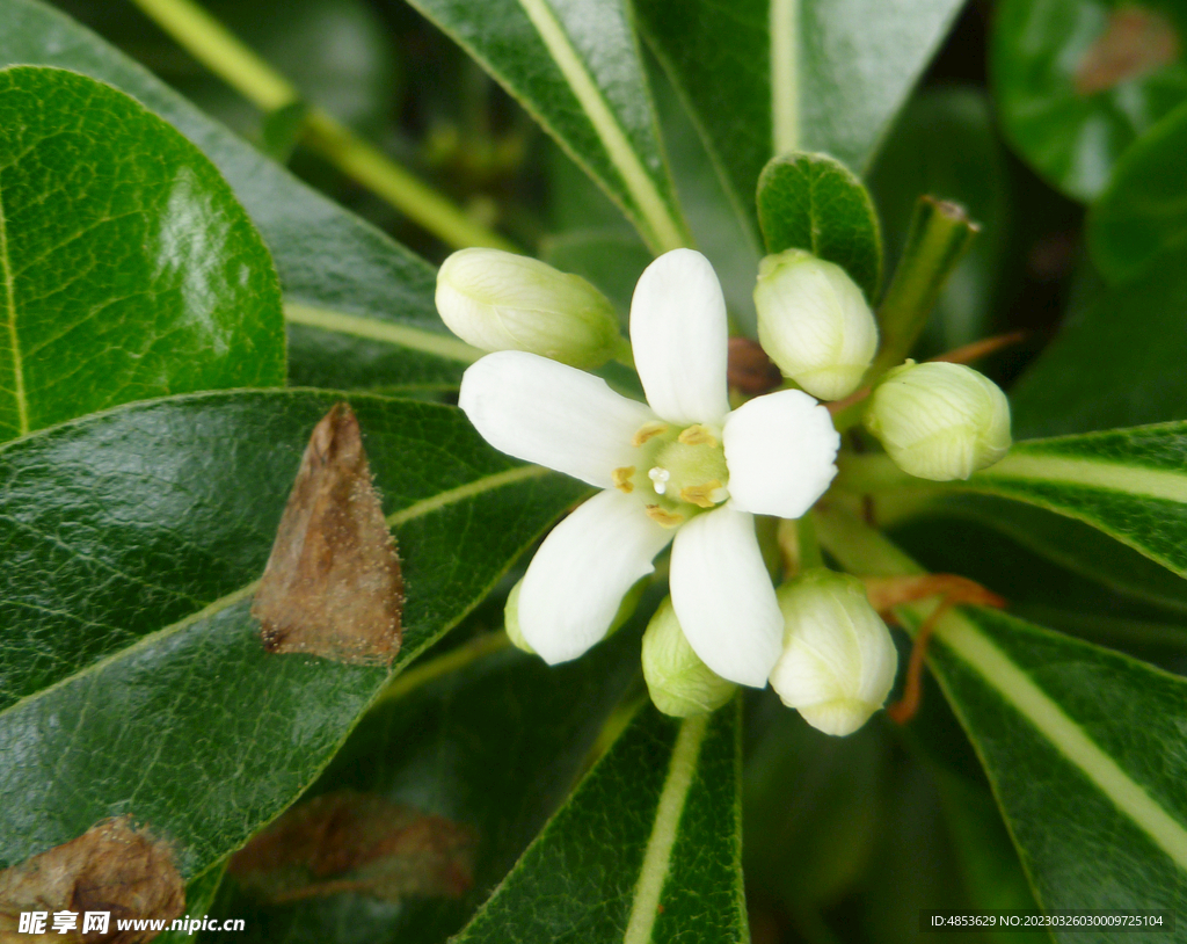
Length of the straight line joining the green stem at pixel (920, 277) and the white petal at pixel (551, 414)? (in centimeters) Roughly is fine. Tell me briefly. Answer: About 3 cm, straight-line.
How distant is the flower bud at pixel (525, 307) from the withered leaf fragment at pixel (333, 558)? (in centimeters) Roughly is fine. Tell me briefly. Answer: It comes to 2 cm.
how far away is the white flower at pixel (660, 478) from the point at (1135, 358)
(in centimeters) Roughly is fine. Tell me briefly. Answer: Around 4 cm, point to point.
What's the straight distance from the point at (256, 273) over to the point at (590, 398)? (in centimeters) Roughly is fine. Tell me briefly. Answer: Close to 2 cm.
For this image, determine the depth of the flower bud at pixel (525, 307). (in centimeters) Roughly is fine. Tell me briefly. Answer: Its depth is about 8 cm.
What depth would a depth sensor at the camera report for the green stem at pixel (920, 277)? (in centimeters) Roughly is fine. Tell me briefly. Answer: 9 cm, roughly.
